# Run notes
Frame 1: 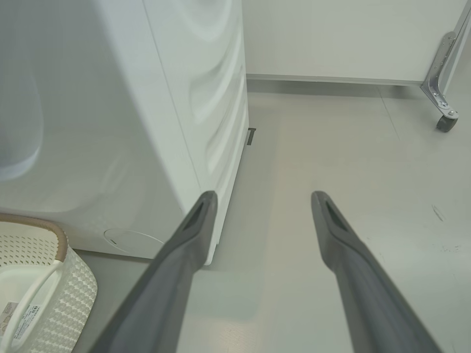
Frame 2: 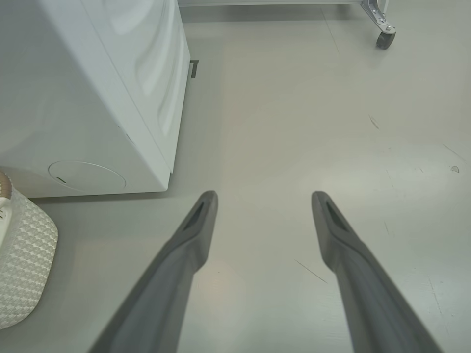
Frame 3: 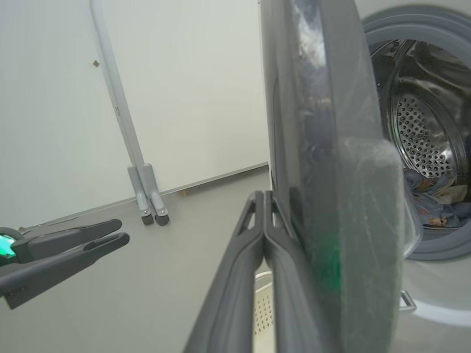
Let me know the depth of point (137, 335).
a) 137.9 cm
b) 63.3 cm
b) 63.3 cm

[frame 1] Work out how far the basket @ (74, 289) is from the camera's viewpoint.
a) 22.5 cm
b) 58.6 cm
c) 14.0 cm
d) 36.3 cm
d) 36.3 cm

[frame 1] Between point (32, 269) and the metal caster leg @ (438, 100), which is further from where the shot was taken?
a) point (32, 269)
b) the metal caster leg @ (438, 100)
b) the metal caster leg @ (438, 100)

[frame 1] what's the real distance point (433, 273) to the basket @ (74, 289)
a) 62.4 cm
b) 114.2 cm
a) 62.4 cm

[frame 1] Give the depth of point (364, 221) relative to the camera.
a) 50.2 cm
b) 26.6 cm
a) 50.2 cm

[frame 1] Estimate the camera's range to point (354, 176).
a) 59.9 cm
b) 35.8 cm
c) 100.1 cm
a) 59.9 cm

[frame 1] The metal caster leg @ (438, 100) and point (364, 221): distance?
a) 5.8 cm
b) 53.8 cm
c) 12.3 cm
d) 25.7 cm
b) 53.8 cm

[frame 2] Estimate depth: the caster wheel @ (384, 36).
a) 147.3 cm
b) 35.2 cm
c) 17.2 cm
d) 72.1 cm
d) 72.1 cm

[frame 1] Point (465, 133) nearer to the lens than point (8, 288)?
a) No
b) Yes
a) No

